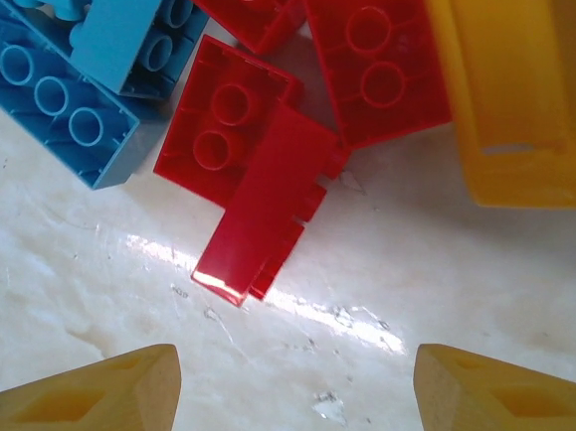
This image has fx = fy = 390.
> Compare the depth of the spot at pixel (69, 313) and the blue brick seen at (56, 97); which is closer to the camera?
blue brick seen at (56, 97)
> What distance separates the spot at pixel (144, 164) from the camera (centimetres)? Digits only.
15.7
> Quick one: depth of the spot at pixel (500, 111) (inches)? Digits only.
3.8
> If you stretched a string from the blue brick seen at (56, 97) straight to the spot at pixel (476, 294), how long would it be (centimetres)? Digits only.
16.7
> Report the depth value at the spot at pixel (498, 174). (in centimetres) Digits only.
9.8
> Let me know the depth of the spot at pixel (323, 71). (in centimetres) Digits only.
11.4
